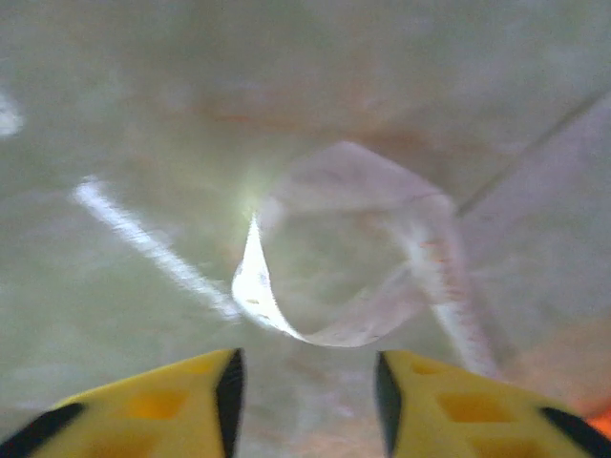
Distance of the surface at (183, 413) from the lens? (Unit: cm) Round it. Looks like 6 centimeters.
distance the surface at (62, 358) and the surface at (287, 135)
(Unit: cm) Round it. The distance is about 13 centimeters.
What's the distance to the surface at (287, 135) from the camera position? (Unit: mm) Depth: 118 millimeters.
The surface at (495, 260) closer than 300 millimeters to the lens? yes
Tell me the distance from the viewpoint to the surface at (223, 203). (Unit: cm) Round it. Around 13 centimeters.
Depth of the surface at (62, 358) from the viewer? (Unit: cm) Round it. Maybe 15 centimeters.
